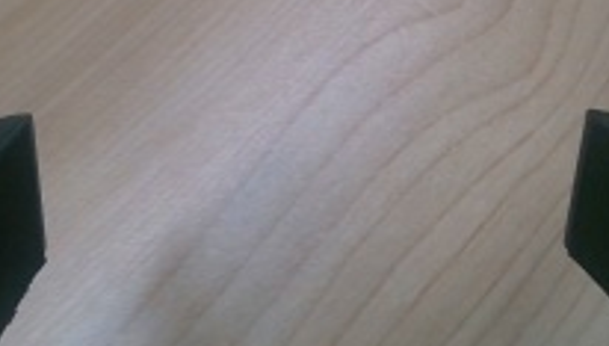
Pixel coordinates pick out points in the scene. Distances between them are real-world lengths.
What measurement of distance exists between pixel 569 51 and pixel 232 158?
3.59 inches

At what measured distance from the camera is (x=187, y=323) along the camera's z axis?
0.149 m

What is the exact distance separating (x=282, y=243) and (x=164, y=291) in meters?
0.030

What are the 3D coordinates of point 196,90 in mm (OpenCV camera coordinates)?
(-28, -21, 163)

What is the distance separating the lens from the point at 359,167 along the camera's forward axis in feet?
0.526

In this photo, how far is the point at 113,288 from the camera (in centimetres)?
15.0

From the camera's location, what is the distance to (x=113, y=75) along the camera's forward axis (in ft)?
0.532

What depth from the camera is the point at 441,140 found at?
16.3 centimetres

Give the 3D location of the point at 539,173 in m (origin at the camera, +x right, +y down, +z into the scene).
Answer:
(0.056, -0.001, 0.163)

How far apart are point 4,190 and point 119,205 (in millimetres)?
72

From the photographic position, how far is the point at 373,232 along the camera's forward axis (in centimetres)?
15.7

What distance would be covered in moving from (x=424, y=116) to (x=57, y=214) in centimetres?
9.4

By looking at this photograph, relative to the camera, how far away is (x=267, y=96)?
0.536 feet

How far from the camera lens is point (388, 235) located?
157mm

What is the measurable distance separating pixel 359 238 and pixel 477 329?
0.033 meters

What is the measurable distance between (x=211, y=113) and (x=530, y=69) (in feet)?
0.271

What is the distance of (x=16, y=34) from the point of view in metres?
0.163

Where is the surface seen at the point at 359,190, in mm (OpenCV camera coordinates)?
(13, 4, 159)
